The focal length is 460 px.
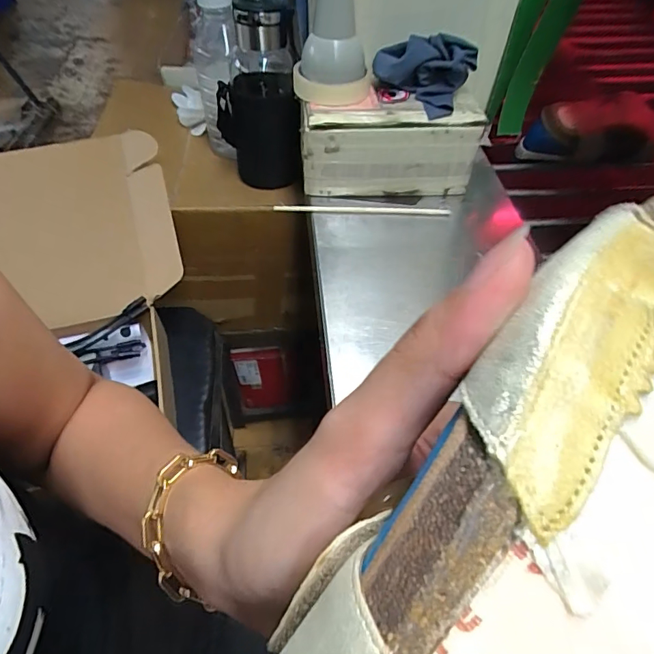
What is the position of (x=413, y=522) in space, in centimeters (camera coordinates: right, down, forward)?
(1.6, 3.7, 8.6)

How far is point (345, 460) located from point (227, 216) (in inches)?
23.84

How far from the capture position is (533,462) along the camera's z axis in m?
0.08

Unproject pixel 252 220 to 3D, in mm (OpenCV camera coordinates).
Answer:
(-110, -155, 669)

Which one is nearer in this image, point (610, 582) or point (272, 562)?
point (610, 582)

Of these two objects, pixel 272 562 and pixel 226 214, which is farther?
pixel 226 214

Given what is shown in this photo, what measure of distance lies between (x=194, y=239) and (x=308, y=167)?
0.27 meters

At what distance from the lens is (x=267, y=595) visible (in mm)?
119

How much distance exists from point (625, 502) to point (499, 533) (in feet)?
0.07

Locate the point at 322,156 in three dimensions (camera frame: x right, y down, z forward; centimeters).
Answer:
(-0.5, -18.5, 49.6)

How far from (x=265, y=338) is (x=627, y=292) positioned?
2.774 feet

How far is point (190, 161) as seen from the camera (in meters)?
0.75

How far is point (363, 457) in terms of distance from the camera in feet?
0.36

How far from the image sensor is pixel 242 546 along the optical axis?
0.391 ft

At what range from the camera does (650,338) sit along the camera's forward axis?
8.1 centimetres

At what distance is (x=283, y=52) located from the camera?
0.60 metres

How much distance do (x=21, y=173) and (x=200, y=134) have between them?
28.4 centimetres

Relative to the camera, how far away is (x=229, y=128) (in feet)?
2.16

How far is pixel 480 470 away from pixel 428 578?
21 mm

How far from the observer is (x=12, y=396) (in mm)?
211

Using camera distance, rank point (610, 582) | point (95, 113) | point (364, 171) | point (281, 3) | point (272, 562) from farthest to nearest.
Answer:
point (95, 113), point (281, 3), point (364, 171), point (272, 562), point (610, 582)

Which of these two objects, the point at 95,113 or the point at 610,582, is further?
the point at 95,113

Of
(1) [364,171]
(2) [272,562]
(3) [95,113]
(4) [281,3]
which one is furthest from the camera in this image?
(3) [95,113]
